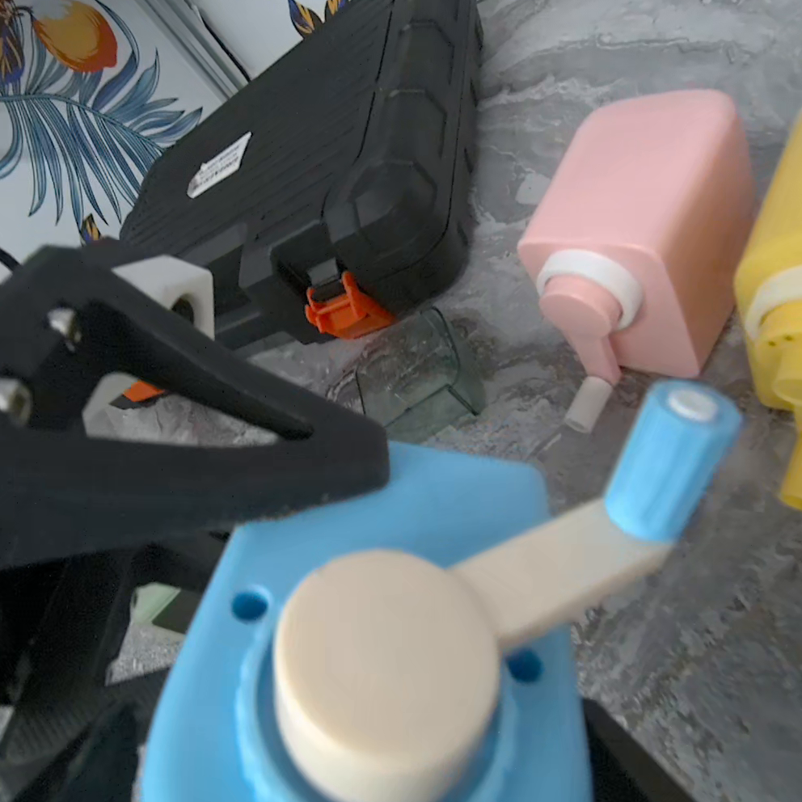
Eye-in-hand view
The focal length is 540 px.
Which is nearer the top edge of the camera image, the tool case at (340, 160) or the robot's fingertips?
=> The tool case at (340, 160) is nearer the top of the camera image than the robot's fingertips.
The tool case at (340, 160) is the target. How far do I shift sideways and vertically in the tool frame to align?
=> Shift 10 millimetres to the left and 74 millimetres up.
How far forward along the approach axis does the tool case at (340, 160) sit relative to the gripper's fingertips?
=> Looks like 288 millimetres.
